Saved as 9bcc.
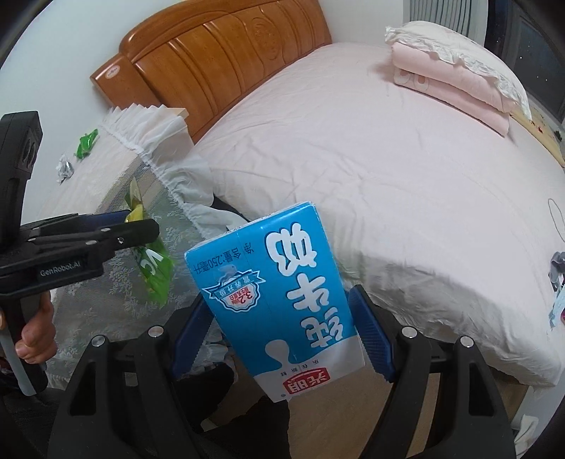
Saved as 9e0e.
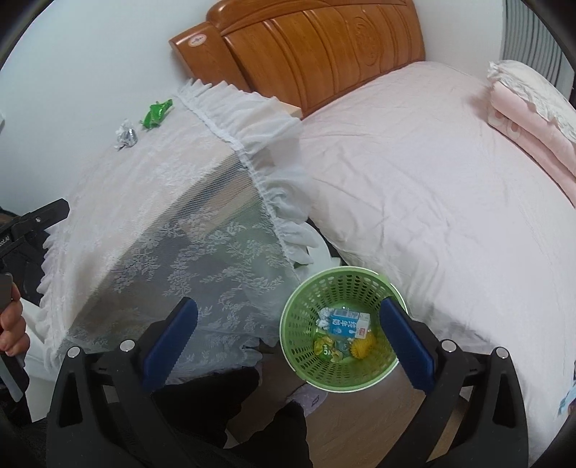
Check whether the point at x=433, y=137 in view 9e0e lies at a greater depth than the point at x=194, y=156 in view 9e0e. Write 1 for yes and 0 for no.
1
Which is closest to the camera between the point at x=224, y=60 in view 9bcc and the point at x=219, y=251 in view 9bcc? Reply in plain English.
Going with the point at x=219, y=251 in view 9bcc.
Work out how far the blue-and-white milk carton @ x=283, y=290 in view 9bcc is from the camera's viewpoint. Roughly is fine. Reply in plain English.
It's 9 centimeters away.
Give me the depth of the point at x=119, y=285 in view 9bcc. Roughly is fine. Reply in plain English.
Around 33 centimeters.
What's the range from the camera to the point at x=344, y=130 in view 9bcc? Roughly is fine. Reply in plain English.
That's 65 centimeters.
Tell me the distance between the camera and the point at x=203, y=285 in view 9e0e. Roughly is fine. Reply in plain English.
The point at x=203, y=285 in view 9e0e sits about 39 centimeters away.
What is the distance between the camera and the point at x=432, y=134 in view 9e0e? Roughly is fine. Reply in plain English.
Its depth is about 61 centimeters.
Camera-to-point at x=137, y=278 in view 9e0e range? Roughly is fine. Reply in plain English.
28 centimeters, roughly.
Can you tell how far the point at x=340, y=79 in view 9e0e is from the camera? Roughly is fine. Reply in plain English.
Roughly 74 centimeters from the viewpoint.
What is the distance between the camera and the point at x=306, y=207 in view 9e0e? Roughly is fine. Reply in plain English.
Estimated at 37 centimeters.
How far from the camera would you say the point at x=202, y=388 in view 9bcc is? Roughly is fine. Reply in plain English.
Approximately 59 centimeters.
